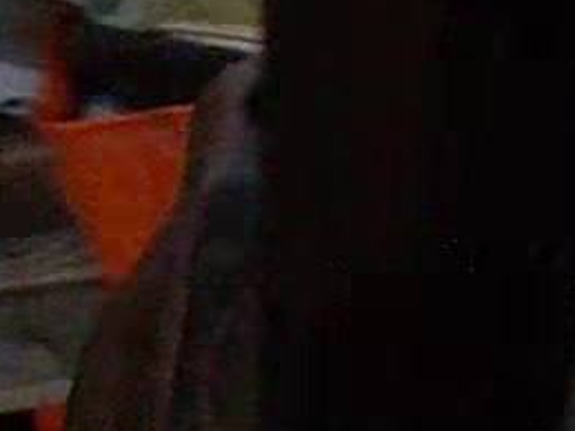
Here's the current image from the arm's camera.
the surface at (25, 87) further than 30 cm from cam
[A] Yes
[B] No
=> A
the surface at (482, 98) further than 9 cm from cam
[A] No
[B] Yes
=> A
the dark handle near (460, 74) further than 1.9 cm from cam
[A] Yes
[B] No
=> A
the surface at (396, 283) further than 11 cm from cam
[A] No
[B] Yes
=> A
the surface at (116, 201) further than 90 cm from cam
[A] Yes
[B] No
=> B
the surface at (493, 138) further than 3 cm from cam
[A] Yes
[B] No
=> A
